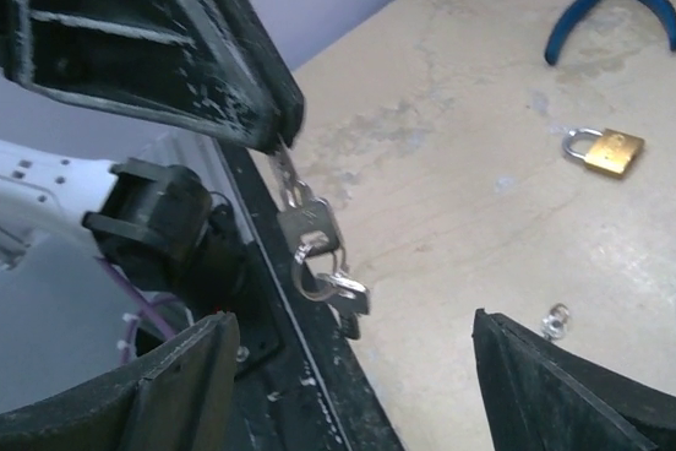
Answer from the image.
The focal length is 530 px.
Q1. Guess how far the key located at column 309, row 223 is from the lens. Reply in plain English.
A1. From where the picture was taken, the key located at column 309, row 223 is about 15.2 cm away.

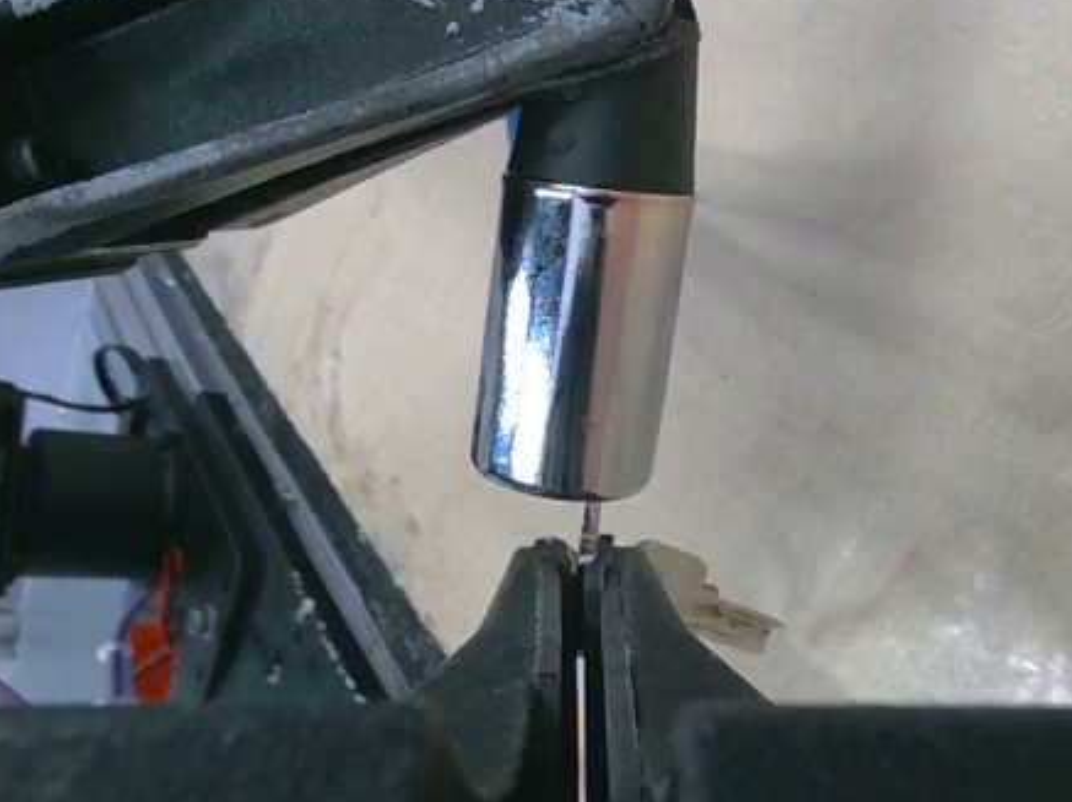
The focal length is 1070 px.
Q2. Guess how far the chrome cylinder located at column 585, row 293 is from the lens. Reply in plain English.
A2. From where the picture was taken, the chrome cylinder located at column 585, row 293 is about 12.5 cm away.

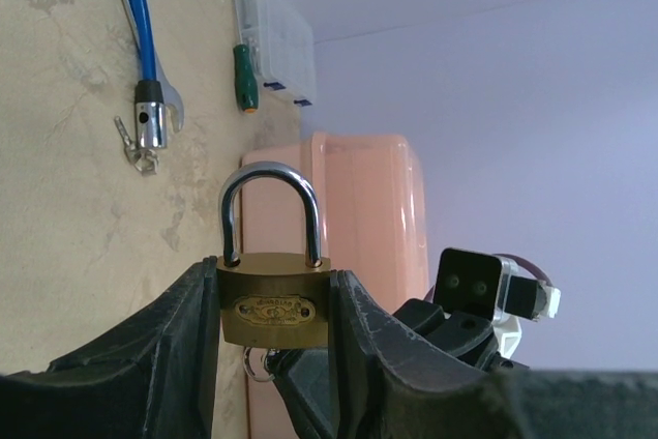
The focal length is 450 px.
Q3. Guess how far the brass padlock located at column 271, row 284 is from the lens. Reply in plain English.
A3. From where the picture was taken, the brass padlock located at column 271, row 284 is about 13.0 cm away.

